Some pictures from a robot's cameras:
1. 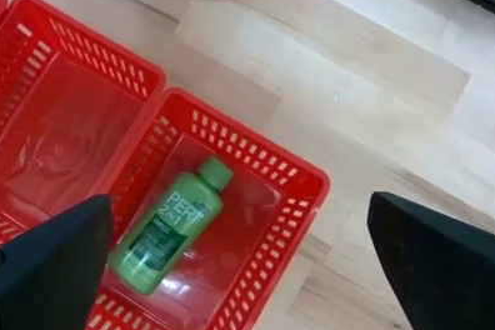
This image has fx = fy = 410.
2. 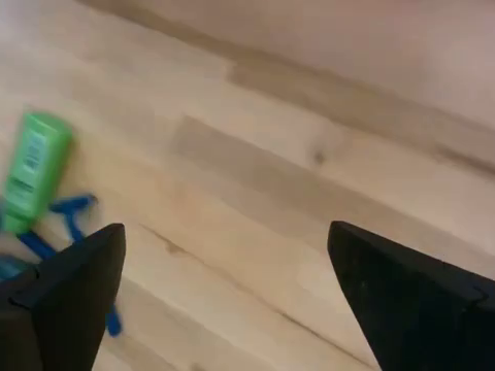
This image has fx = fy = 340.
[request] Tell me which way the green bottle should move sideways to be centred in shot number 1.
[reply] right
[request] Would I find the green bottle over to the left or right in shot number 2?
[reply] left
